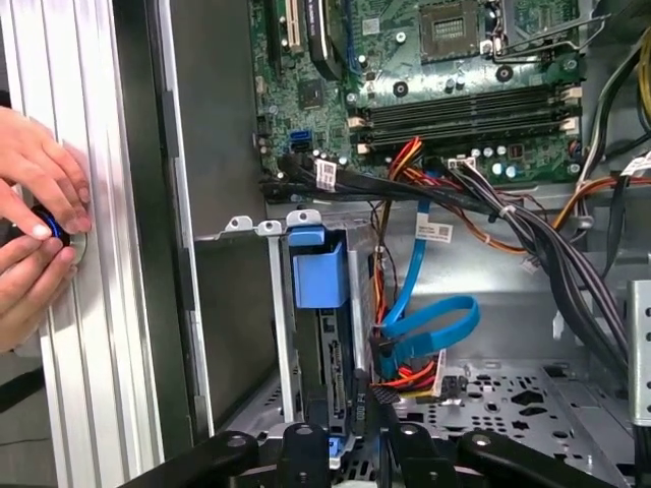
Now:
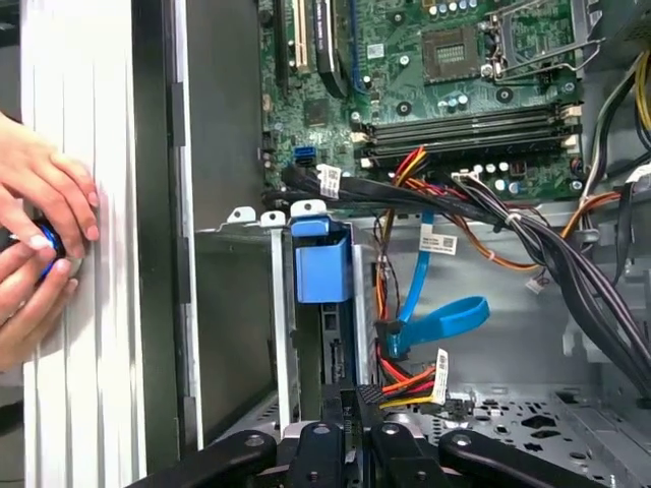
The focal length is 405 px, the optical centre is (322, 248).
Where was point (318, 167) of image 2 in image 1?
[315, 155]
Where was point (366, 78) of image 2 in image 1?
[361, 58]
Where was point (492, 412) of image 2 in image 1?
[485, 388]
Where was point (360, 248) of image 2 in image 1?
[356, 253]
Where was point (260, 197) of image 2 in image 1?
[258, 185]
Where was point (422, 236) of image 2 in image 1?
[418, 225]
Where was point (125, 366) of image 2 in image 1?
[137, 345]
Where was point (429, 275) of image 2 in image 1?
[426, 258]
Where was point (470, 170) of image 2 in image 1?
[467, 155]
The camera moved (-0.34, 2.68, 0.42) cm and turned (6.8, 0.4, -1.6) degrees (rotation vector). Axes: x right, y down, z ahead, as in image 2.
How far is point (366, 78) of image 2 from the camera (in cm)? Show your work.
Same point in image 1: (361, 58)
Lens distortion: small
Corrected for the turn = (361, 58) rotated by (-6.8, -0.4, 1.6) degrees = (361, 115)
Shift in y = 115 - 78 = 37 px
Pixels from centre = 115 - 248 = -133 px
Depth = (focal length * move down - pixels from centre * move ahead) / shift = (405 * 2.68 - (-133) * 0.42) / 37 = (1085.4 - (-55.86)) / 37 = 1141.26 / 37 = 30.8 cm
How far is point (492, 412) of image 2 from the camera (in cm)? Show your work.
Same point in image 1: (485, 388)
Lens distortion: small
Corrected for the turn = (485, 388) rotated by (-6.8, -0.4, 1.6) degrees = (485, 449)
Shift in y = 449 - 412 = 37 px
Pixels from centre = 449 - 248 = 201 px
Depth = (focal length * move down - pixels from centre * move ahead) / shift = (405 * 2.68 - 201 * 0.42) / 37 = (1085.4 - 84.42) / 37 = 1000.98 / 37 = 27.1 cm
